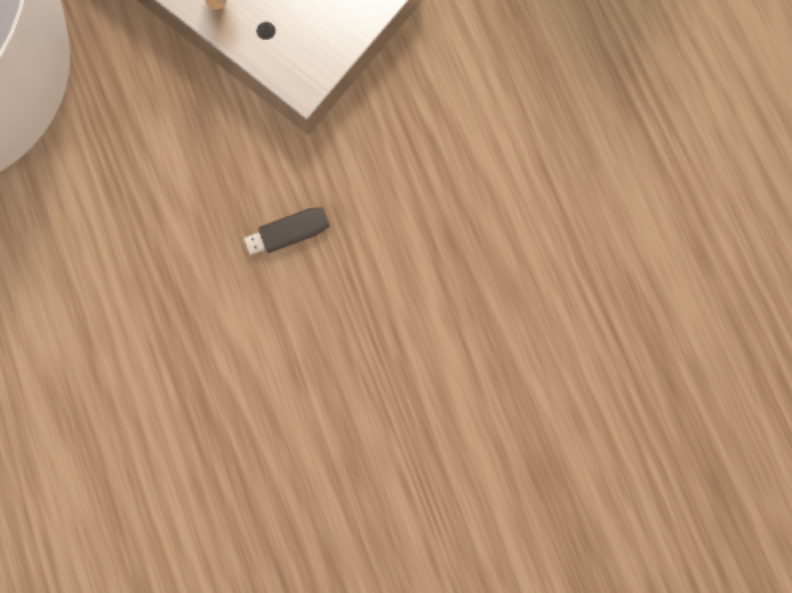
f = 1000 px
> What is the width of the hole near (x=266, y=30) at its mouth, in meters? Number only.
0.008
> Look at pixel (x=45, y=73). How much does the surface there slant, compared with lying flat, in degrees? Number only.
84
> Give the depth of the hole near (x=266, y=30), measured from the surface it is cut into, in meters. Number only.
0.014
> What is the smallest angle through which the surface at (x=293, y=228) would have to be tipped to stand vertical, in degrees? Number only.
90
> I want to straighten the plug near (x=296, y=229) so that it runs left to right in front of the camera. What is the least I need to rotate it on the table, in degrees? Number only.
21
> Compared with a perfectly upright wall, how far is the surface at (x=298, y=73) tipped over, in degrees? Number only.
90
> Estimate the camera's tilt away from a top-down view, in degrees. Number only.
8
